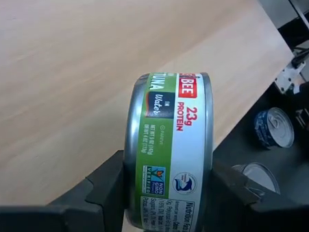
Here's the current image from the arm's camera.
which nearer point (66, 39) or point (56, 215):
point (56, 215)
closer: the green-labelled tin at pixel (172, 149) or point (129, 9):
green-labelled tin at pixel (172, 149)
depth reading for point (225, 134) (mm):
212
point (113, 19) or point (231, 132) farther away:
point (231, 132)
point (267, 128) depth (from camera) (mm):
453
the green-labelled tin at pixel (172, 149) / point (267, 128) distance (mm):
430
